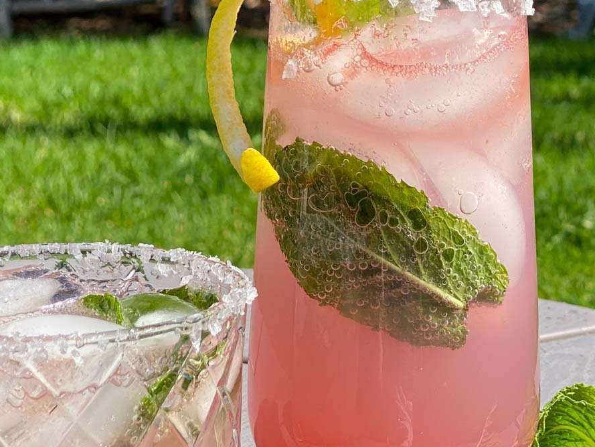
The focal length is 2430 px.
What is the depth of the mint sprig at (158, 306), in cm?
56.0
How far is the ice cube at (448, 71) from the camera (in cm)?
59.4
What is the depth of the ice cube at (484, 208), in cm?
59.6
